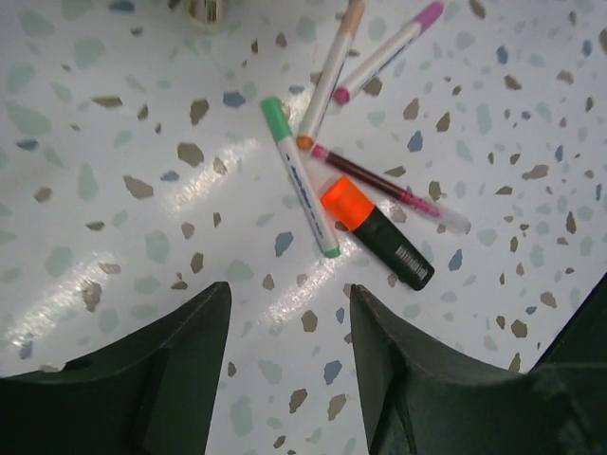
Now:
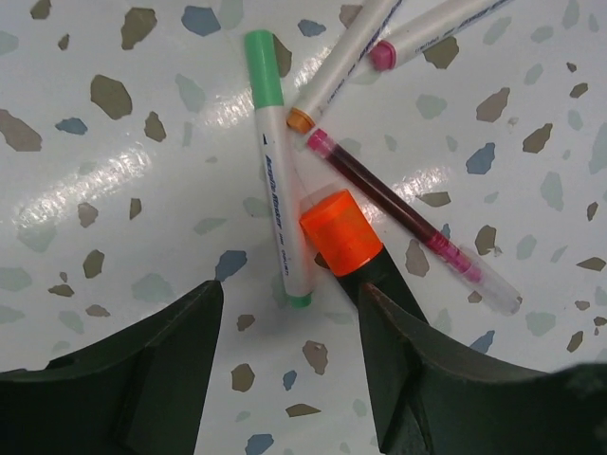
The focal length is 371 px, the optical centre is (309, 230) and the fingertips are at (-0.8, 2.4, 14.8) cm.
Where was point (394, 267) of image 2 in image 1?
[385, 218]
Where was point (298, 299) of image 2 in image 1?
[332, 252]
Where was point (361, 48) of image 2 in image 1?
[329, 94]
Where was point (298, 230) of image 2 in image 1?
[321, 207]
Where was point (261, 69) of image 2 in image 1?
[276, 117]
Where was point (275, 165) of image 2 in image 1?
[298, 170]
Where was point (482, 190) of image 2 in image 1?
[422, 160]
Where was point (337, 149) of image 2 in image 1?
[330, 154]
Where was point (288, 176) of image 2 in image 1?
[307, 175]
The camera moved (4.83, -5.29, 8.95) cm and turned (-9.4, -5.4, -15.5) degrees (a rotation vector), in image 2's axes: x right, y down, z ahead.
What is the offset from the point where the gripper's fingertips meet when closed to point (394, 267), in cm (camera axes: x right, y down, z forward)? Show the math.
In image 1: (385, 218)
Lens distortion: small
Without the rotation = (385, 218) rotated by (9.4, 5.4, 15.5) degrees = (432, 182)
Parallax in y = 182 − 267 = -85 px
Pixels from centre = 182 − 230 = -48 px
Depth = (focal length × move down − pixels from centre × move ahead) ÷ parallax = (371 × (-5.29) − (-48) × 8.95) ÷ (-85) = (-1962.59 − (-429.6)) ÷ (-85) = -1532.99 ÷ (-85) = 18.0 cm
Right of the camera = (x − centre x) × depth ÷ focal length = (394 − 309) × 18.0 ÷ 371 = 4.1 cm
Down from the camera = (y − centre y) × depth ÷ focal length = (267 − 230) × 18.0 ÷ 371 = 1.8 cm
From the fingertips = (right, down, depth) − fingertips = (4.1, 1.8, 18.0) − (-0.8, 2.4, 14.8) = (4.9, -0.6, 3.2) cm
Would the fingertips close on that exact spot? no
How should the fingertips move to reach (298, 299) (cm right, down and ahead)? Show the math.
In image 1: (332, 252)
Lens distortion: small
Without the rotation = (332, 252) rotated by (9.4, 5.4, 15.5) degrees = (369, 202)
Parallax in y = 202 − 299 = -97 px
Pixels from centre = 202 − 230 = -28 px
Depth = (focal length × move down − pixels from centre × move ahead) ÷ parallax = (371 × (-5.29) − (-28) × 8.95) ÷ (-97) = (-1962.59 − (-250.6)) ÷ (-97) = -1711.99 ÷ (-97) = 17.6 cm
Right of the camera = (x − centre x) × depth ÷ focal length = (298 − 309) × 17.6 ÷ 371 = -0.5 cm
Down from the camera = (y − centre y) × depth ÷ focal length = (299 − 230) × 17.6 ÷ 371 = 3.3 cm
From the fingertips = (right, down, depth) − fingertips = (-0.5, 3.3, 17.6) − (-0.8, 2.4, 14.8) = (0.3, 0.9, 2.8) cm
Would the fingertips close on that exact spot? no
